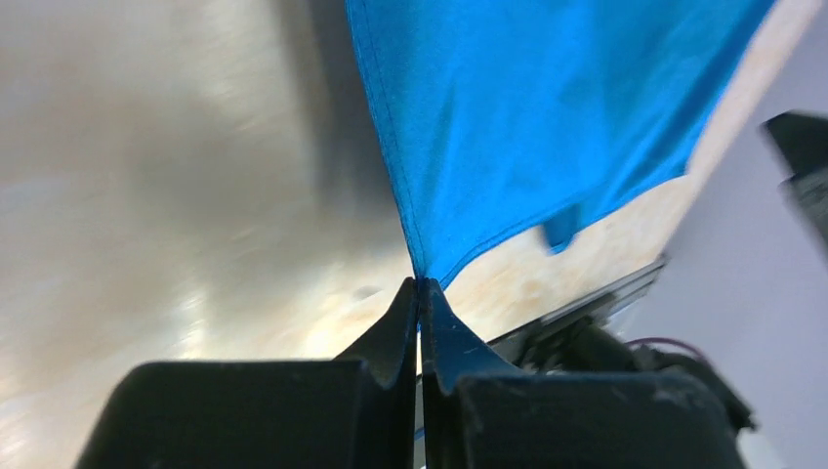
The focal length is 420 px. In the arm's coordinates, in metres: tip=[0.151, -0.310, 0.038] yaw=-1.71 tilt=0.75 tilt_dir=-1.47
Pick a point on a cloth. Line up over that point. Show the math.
Cloth: at (542, 98)
Where the gripper would land: (371, 248)
Offset right in the image ≈ 0.095 m
Offset up in the image ≈ 0.037 m
Image right, in the arm's axes = (cos(yaw), sin(yaw)) = (cos(-1.71), sin(-1.71)) = (-0.139, -0.990)
Image up, in the arm's axes = (-sin(yaw), cos(yaw)) = (0.990, -0.139)
Move = offset right · image right + offset up · image up = 0.095 · (-0.139, -0.990) + 0.037 · (0.990, -0.139) = (0.023, -0.099) m
Goal = tip + move = (0.151, -0.310) + (0.023, -0.099) = (0.174, -0.409) m
Length of the move = √(0.023² + (-0.099)²) = 0.102 m
Already lined up (within 0.02 m)? 0.102 ≥ 0.02, so no
